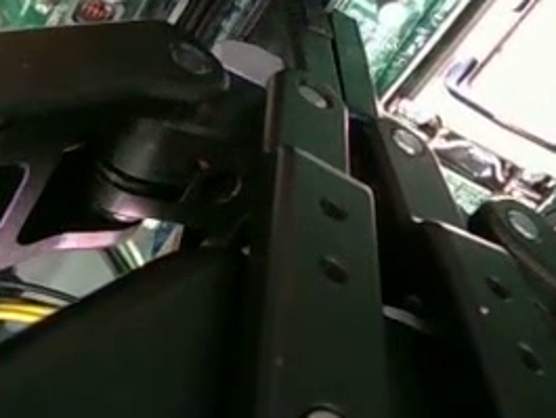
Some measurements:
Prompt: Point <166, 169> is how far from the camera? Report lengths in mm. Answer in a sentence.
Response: From where the picture was taken, point <166, 169> is about 112 mm away.

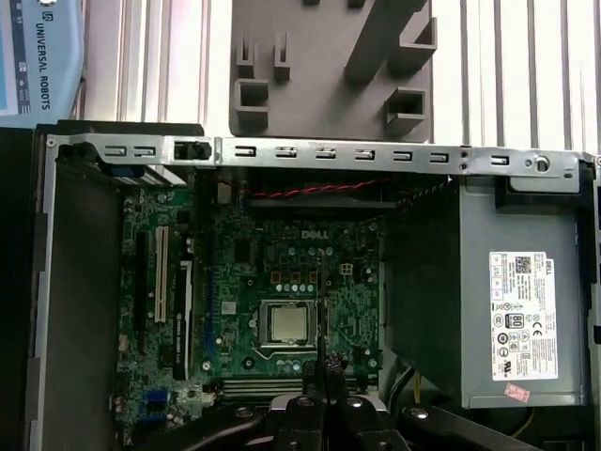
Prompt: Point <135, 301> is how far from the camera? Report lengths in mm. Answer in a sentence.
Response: From where the picture was taken, point <135, 301> is about 334 mm away.

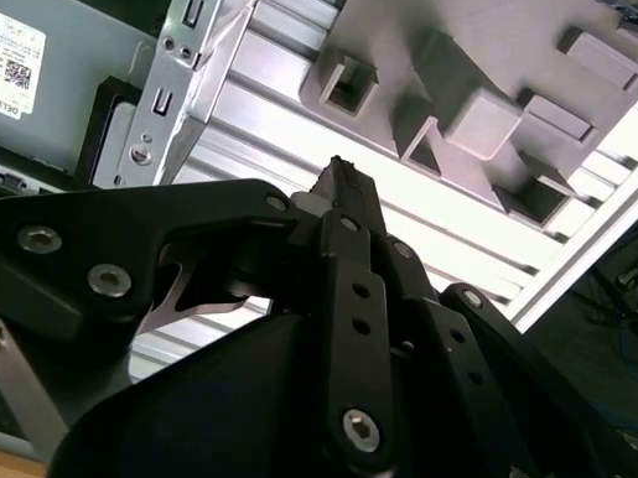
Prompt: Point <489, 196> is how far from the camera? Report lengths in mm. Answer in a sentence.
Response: From where the picture was taken, point <489, 196> is about 398 mm away.

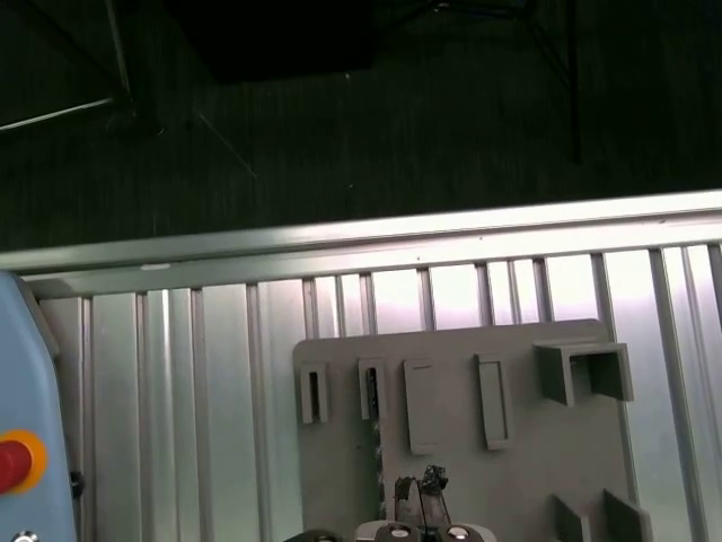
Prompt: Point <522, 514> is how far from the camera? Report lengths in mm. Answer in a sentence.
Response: From where the picture was taken, point <522, 514> is about 285 mm away.

